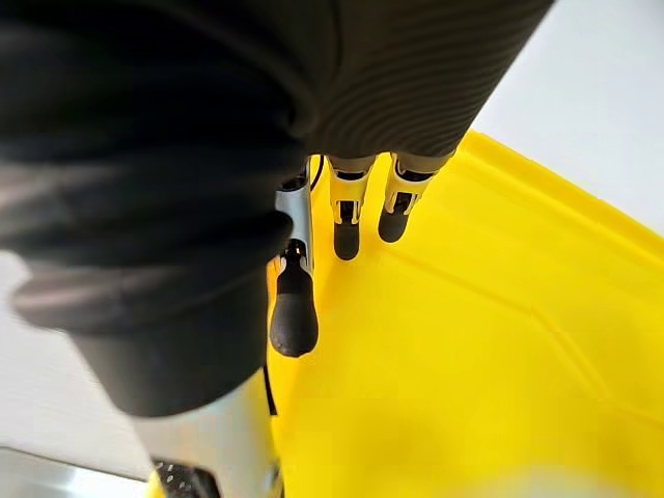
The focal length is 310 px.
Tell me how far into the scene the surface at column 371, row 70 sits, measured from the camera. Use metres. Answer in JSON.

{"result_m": 0.05}

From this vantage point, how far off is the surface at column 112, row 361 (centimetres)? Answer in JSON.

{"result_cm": 5}

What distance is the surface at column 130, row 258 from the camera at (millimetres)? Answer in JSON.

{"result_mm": 45}

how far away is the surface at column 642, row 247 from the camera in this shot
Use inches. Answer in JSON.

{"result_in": 9}

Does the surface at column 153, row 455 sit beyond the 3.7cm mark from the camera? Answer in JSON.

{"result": true}

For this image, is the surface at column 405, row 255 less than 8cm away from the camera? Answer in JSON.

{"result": false}

